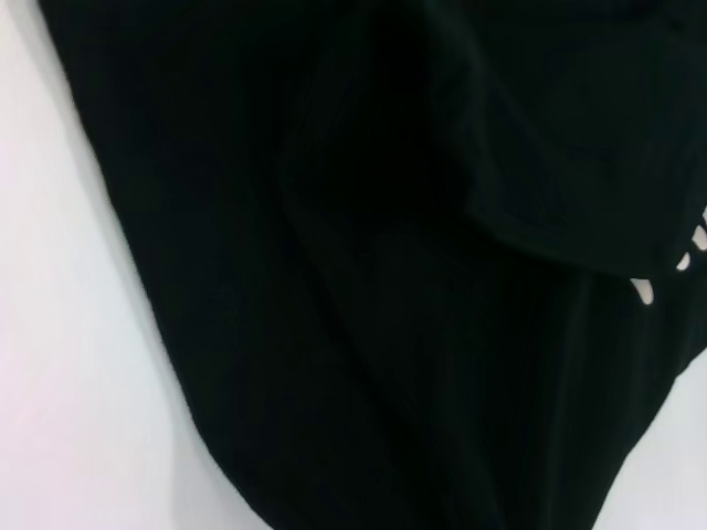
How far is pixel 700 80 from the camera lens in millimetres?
343
